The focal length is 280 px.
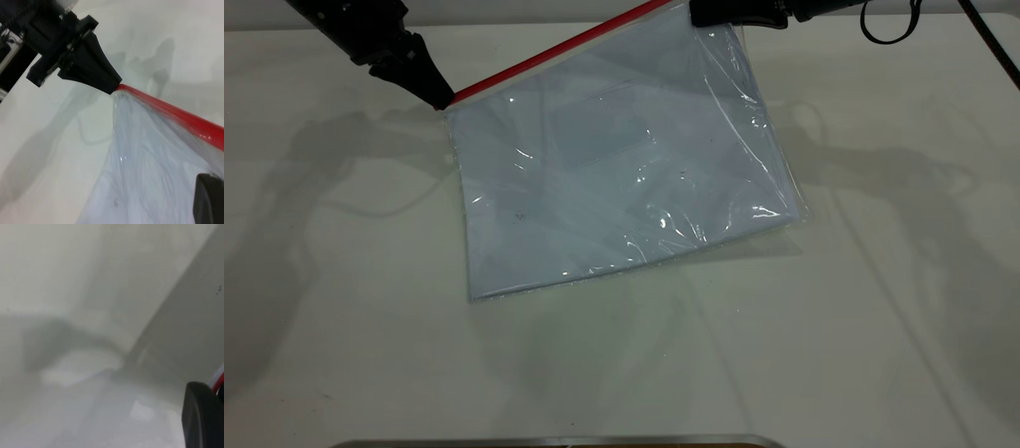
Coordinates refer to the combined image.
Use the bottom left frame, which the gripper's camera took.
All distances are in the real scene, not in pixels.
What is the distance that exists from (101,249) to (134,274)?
0.027 meters

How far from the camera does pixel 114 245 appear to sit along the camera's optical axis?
0.600ft

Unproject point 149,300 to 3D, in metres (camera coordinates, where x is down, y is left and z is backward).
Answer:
(-0.024, -0.026, -0.195)

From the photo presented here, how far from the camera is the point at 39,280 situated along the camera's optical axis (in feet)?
0.543

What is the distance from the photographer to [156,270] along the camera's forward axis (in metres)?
0.196

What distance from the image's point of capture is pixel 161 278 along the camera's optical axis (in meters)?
0.198

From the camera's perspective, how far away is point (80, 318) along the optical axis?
176 millimetres

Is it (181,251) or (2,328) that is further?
(181,251)

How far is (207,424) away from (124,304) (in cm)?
10.8

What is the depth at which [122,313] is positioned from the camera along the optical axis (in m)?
0.187

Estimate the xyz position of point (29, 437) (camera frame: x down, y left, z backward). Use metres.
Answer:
(0.059, 0.048, -0.166)

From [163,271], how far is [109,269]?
40 millimetres

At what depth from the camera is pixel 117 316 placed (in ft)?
0.610

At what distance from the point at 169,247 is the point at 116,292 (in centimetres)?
5.1

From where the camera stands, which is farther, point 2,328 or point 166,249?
point 166,249

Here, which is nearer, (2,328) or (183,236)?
(2,328)

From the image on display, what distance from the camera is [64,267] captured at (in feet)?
0.558

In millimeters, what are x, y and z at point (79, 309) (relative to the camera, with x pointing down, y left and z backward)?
(-16, 20, -175)

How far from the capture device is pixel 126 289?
187mm

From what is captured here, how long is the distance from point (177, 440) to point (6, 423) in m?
0.117
